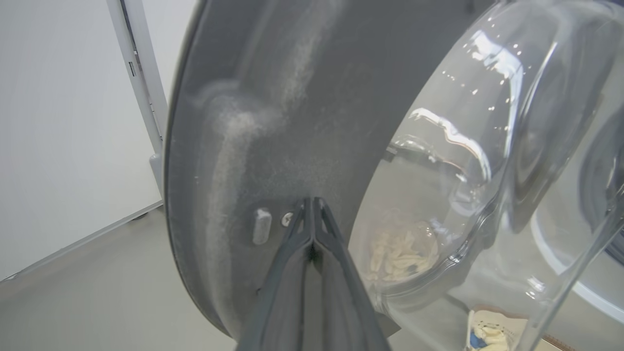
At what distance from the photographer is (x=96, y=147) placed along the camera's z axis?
529mm

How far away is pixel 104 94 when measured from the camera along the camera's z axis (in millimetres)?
501

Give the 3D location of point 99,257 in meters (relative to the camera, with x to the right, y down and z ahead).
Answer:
(-0.524, 0.212, 0.576)

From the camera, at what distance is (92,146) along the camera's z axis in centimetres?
52.4

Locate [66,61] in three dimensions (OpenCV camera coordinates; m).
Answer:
(-0.480, -0.218, 0.444)

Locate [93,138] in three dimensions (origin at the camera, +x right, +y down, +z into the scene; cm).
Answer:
(-48.6, -7.4, 52.0)

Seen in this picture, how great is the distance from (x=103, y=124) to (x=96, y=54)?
148 millimetres

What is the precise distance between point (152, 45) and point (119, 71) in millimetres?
90

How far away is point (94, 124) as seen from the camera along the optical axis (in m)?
0.513

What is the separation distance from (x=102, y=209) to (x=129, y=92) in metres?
0.296

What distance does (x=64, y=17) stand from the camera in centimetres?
41.3

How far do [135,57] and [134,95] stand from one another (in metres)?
0.084

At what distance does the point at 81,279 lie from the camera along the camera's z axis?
0.530m

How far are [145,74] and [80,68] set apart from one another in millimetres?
116

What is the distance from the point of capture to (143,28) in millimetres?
488

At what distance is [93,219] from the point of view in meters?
0.569

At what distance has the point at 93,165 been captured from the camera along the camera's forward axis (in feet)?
1.766
